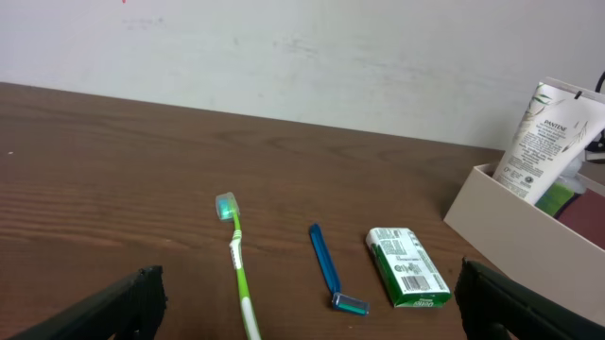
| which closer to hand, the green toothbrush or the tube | the green toothbrush |
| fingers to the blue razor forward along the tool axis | 0.123 meters |
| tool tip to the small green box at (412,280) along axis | 0.146 meters |
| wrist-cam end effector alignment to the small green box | right: 0.103 meters, down: 0.150 meters |
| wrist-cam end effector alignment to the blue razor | right: 0.037 meters, down: 0.155 meters |
